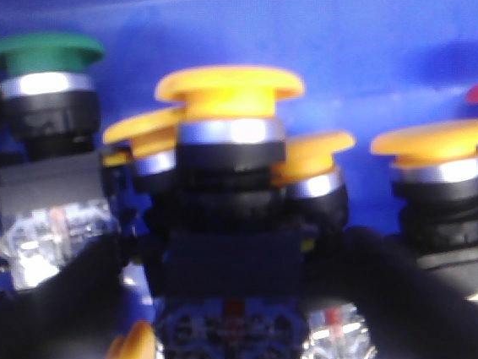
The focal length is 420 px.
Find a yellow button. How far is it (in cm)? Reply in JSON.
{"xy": [442, 142], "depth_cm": 12.0}
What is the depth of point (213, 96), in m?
0.10
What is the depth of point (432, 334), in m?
0.07
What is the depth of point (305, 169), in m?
0.12
